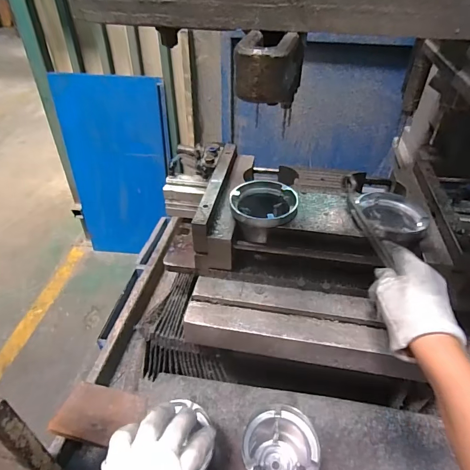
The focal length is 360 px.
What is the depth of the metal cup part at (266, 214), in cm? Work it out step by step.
Edges: (229, 206), (298, 206)
Real span ≈ 9.9 cm
Span in pixels = 298 - 229 = 69 px
Distance = focal length * real span / span in pixels = 360 * 9.9 / 69 = 51.7 cm
